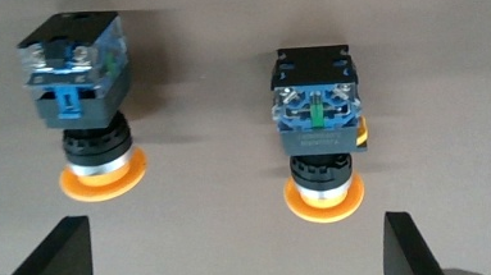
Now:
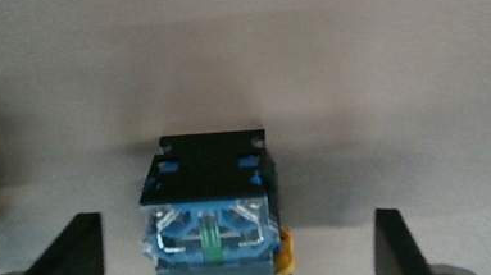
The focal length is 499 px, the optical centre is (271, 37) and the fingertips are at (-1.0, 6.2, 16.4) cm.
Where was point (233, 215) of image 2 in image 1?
[332, 94]
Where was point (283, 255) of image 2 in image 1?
[361, 126]
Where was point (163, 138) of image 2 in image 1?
[280, 50]
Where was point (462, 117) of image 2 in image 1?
[484, 37]
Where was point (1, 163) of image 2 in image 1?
[171, 66]
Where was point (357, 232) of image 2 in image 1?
[407, 120]
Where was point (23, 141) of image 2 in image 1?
[187, 51]
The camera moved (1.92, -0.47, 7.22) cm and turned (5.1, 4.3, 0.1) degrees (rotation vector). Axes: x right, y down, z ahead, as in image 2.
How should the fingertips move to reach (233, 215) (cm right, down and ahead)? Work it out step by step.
In image 1: (332, 94)
Lens distortion: small
Without the rotation = (332, 94) rotated by (-5.1, -4.3, -0.1) degrees = (295, 139)
Shift in y = 139 - 215 = -76 px
Pixels from centre = 139 - 37 = 102 px
Depth = (focal length * move down - pixels from centre * move ahead) / shift = (499 * (-0.47) - 102 * 7.22) / (-76) = (-234.53 - 736.44) / (-76) = -970.97 / (-76) = 12.8 cm
Right of the camera = (x - centre x) * depth / focal length = (233 - 271) * 12.8 / 499 = -1.0 cm
Down from the camera = (y - centre y) * depth / focal length = (215 - 37) * 12.8 / 499 = 4.6 cm
From the fingertips = (right, down, depth) - fingertips = (-1.0, 4.6, 12.8) - (-1.0, 6.2, 16.4) = (0.0, -1.6, -3.6) cm
Would closing now pinch that exact spot? no
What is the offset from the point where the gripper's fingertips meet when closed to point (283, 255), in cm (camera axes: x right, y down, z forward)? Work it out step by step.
In image 1: (361, 126)
Lens distortion: small
Without the rotation = (361, 126) rotated by (-5.1, -4.3, -0.1) degrees = (324, 171)
Shift in y = 171 - 255 = -84 px
Pixels from centre = 171 - 37 = 134 px
Depth = (focal length * move down - pixels from centre * move ahead) / shift = (499 * (-0.47) - 134 * 7.22) / (-84) = (-234.53 - 967.48) / (-84) = -1202.01 / (-84) = 14.3 cm
Right of the camera = (x - centre x) * depth / focal length = (283 - 271) * 14.3 / 499 = 0.3 cm
Down from the camera = (y - centre y) * depth / focal length = (255 - 37) * 14.3 / 499 = 6.2 cm
From the fingertips = (right, down, depth) - fingertips = (0.3, 6.2, 14.3) - (-1.0, 6.2, 16.4) = (1.3, 0.0, -2.1) cm
Would closing now pinch that exact spot? yes
